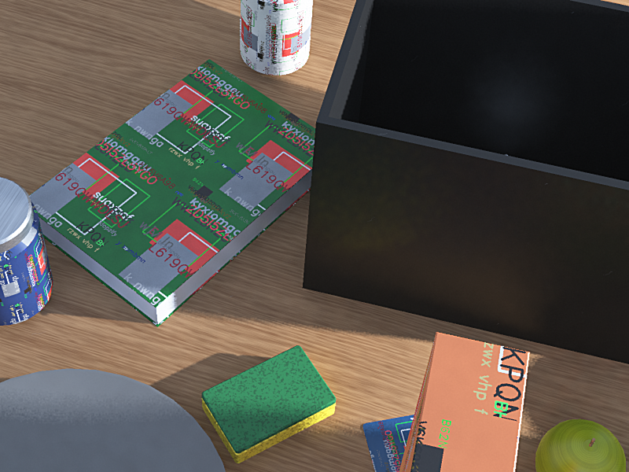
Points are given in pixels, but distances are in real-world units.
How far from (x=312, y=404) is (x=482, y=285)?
0.174 metres

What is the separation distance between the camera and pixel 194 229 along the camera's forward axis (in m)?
1.004

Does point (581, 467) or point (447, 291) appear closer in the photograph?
point (581, 467)

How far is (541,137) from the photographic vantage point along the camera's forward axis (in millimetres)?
1064

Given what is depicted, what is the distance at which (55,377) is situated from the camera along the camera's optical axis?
920mm

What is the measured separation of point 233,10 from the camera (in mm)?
1224

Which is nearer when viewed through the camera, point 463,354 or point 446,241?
point 463,354

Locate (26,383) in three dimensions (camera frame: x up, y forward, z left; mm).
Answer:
(-120, 915, 234)

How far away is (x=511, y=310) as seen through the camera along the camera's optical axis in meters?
0.961

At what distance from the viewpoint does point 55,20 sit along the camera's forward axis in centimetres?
119.9

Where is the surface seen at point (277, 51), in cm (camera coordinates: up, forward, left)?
(18.6, 113.4, 3.7)

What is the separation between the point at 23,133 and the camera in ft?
3.618

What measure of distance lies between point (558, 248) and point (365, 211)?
154mm

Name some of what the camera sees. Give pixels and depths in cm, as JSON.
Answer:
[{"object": "sponge", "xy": [268, 403], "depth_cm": 91.2}]

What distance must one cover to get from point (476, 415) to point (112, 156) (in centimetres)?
54.2

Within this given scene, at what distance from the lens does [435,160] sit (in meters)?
0.836

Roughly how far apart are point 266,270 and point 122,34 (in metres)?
0.339

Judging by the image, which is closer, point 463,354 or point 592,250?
point 463,354
